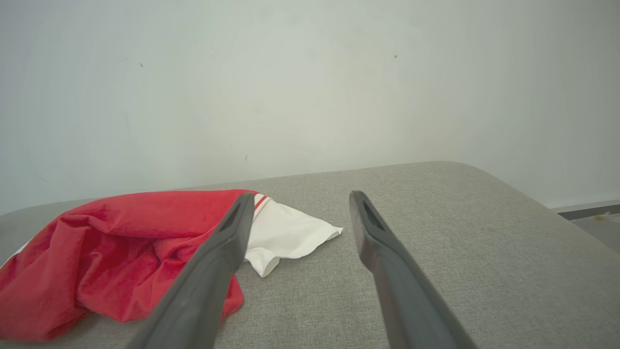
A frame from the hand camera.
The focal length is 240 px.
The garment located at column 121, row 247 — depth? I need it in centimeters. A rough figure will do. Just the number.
24
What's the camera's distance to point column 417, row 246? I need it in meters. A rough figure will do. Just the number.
0.26
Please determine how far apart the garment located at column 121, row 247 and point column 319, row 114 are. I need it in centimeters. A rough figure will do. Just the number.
47
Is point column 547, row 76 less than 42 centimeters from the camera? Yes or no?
no
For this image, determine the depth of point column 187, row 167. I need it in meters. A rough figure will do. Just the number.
0.62
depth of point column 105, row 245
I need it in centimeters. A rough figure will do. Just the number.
23
